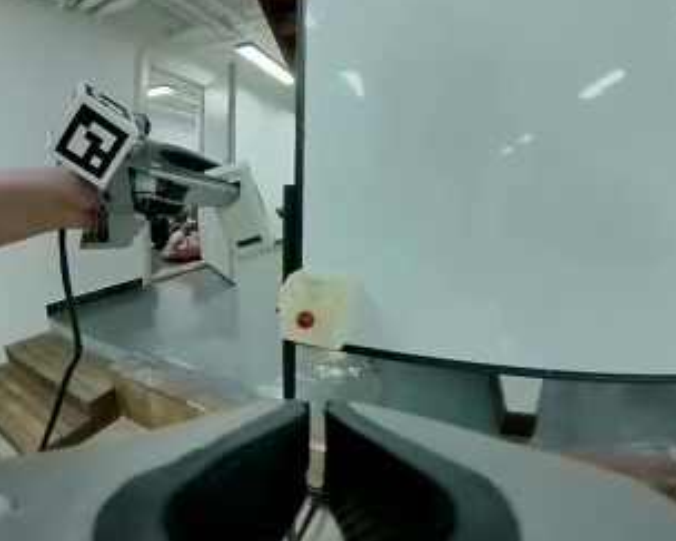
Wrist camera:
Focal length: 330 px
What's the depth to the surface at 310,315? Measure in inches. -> 22.0 in
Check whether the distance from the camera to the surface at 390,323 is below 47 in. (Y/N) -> Y
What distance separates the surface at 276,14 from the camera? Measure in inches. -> 71.2 in
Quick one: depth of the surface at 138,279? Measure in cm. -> 264.3 cm
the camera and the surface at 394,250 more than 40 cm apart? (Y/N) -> Y
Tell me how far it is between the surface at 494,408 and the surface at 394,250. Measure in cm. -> 105.5 cm
